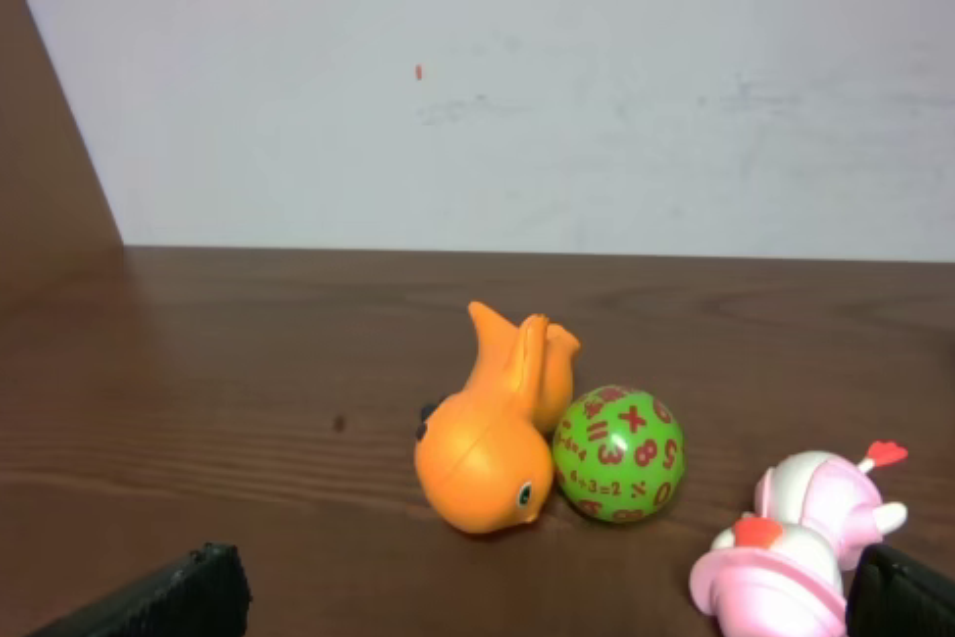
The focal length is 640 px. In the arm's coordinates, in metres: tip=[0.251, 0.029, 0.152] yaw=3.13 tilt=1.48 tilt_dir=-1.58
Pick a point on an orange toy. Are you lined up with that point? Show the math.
Orange toy: at (481, 453)
Spot straight below the gripper: below the picture
Gap right in the picture ≈ -0.027 m
Gap up in the picture ≈ 0.165 m
Picture right, in the arm's axes = (cos(yaw), sin(yaw)) = (cos(3.13), sin(3.13)) = (-1.000, 0.012)
Picture up, in the arm's axes = (-sin(yaw), cos(yaw)) = (-0.012, -1.000)
Move = gap right × picture right + gap up × picture up = -0.027 × (-1.000, 0.012) + 0.165 × (-0.012, -1.000) = (0.025, -0.165) m
Target = tip + move = (0.251, 0.029) + (0.025, -0.165) = (0.276, -0.136) m
Length of the move = √(0.025² + (-0.165)²) = 0.167 m
Lined up (within 0.02 m)? 0.167 ≥ 0.02, so no
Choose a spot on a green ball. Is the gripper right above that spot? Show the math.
Green ball: at (620, 434)
Spot straight below the gripper: below the picture
Gap right in the picture ≈ 0.037 m
Gap up in the picture ≈ 0.170 m
Picture right, in the arm's axes = (cos(yaw), sin(yaw)) = (cos(3.13), sin(3.13)) = (-1.000, 0.012)
Picture up, in the arm's axes = (-sin(yaw), cos(yaw)) = (-0.012, -1.000)
Move = gap right × picture right + gap up × picture up = 0.037 × (-1.000, 0.012) + 0.170 × (-0.012, -1.000) = (-0.039, -0.170) m
Target = tip + move = (0.251, 0.029) + (-0.039, -0.170) = (0.212, -0.141) m
Length of the move = √((-0.039)² + (-0.170)²) = 0.174 m
Lined up (within 0.02 m)? 0.174 ≥ 0.02, so no
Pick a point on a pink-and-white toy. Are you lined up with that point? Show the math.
Pink-and-white toy: at (763, 581)
Spot straight below the gripper: below the picture
Gap right in the picture ≈ 0.086 m
Gap up in the picture ≈ 0.100 m
Picture right, in the arm's axes = (cos(yaw), sin(yaw)) = (cos(3.13), sin(3.13)) = (-1.000, 0.012)
Picture up, in the arm's axes = (-sin(yaw), cos(yaw)) = (-0.012, -1.000)
Move = gap right × picture right + gap up × picture up = 0.086 × (-1.000, 0.012) + 0.100 × (-0.012, -1.000) = (-0.087, -0.099) m
Target = tip + move = (0.251, 0.029) + (-0.087, -0.099) = (0.164, -0.070) m
Length of the move = √((-0.087)² + (-0.099)²) = 0.132 m
Lined up (within 0.02 m)? 0.132 ≥ 0.02, so no
